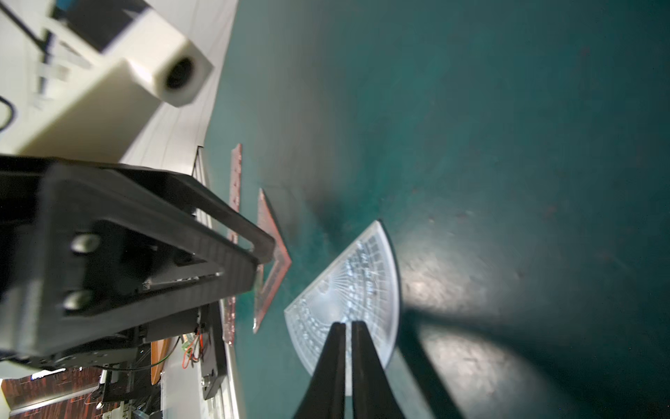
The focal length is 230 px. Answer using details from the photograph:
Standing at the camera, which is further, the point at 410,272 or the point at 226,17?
the point at 226,17

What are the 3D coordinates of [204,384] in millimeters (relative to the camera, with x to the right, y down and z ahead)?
(-150, 185, 260)

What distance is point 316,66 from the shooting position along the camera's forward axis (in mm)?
173

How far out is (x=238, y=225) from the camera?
14.1cm

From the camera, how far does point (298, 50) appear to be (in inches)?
7.73

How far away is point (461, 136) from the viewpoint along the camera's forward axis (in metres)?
0.091

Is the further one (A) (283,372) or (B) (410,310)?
(A) (283,372)

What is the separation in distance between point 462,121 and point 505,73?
1.9cm

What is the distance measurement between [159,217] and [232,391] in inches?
9.06

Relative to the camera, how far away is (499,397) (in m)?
0.074

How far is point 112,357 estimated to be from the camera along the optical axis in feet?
0.744

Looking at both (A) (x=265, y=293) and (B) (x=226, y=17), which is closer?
(A) (x=265, y=293)

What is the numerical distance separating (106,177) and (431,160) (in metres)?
0.122

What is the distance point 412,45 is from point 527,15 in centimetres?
4.5

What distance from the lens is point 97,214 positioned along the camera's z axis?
0.079m

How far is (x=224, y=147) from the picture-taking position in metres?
0.346

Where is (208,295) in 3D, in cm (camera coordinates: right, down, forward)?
(-5.7, 3.7, 10.3)

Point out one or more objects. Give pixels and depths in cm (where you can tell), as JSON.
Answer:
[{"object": "triangular set square", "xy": [272, 261]}, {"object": "bluish protractor", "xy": [348, 282], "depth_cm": 12.8}]
